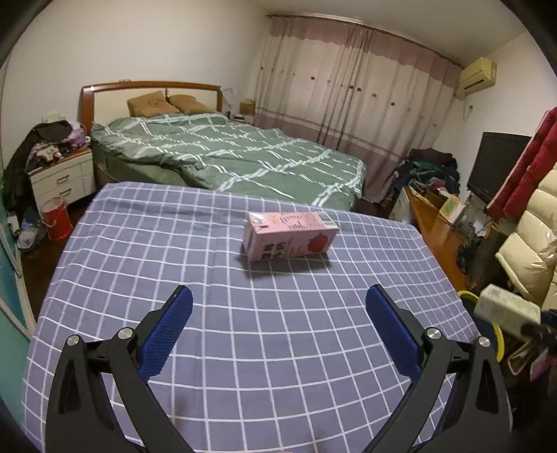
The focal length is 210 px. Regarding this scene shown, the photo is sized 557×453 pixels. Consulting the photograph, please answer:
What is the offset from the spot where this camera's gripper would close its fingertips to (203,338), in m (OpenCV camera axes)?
(-0.064, 0.060, 0.032)

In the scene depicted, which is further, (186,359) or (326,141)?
(326,141)

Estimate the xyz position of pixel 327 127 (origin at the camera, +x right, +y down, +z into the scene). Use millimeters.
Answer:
(714, -1426, 2674)

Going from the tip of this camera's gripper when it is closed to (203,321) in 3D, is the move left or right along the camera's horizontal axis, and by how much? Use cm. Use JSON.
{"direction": "left", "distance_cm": 6.7}

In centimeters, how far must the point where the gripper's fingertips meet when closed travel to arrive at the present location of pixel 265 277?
11.5

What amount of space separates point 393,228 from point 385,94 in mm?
2764

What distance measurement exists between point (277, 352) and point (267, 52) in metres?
3.69

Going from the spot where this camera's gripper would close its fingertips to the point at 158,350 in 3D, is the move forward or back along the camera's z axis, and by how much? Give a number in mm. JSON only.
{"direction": "back", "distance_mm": 66}

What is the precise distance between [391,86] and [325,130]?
118.0 centimetres

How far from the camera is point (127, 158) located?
954mm

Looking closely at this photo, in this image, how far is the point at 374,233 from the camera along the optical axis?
0.36 metres

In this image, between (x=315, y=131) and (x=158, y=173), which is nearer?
(x=158, y=173)

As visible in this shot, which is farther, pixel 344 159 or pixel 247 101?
pixel 247 101

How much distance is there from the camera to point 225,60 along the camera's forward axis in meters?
2.21

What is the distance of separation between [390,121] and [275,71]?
6.023ft

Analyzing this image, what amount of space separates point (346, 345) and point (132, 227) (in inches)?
11.87

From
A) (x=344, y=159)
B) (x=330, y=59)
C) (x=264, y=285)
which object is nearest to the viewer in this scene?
(x=264, y=285)

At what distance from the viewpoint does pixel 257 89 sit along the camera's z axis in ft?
9.26

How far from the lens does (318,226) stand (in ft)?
0.89

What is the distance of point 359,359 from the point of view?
17.3 cm

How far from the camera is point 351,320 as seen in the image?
8.45 inches

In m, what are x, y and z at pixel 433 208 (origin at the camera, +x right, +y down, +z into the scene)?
(1.328, -0.175, 1.445)

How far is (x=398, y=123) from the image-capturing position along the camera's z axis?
2.23 metres

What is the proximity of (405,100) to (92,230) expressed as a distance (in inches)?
124.85

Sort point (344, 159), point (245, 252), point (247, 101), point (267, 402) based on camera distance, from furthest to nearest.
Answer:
point (247, 101)
point (344, 159)
point (245, 252)
point (267, 402)

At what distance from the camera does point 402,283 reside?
0.933 ft

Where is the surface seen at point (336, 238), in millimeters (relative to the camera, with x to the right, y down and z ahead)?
(97, 15, 338)
